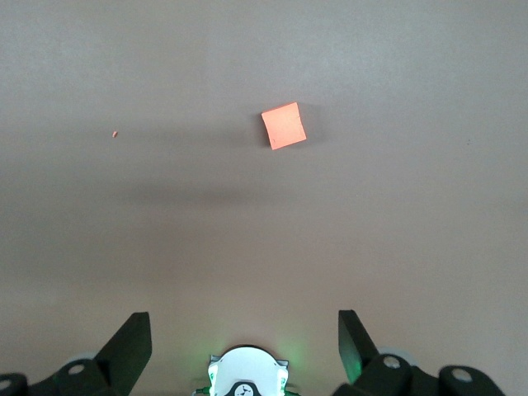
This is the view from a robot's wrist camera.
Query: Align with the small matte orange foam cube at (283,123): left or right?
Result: For the small matte orange foam cube at (283,123), it's right.
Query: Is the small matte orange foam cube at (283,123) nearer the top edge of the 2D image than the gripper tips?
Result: Yes.
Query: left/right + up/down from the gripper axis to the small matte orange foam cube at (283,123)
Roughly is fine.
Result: In the end effector's frame, pointing the fingers straight at the small matte orange foam cube at (283,123) calls for a shift of 4 cm to the right and 14 cm up.
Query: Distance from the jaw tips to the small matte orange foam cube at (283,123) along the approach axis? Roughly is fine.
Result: Close to 40 cm.
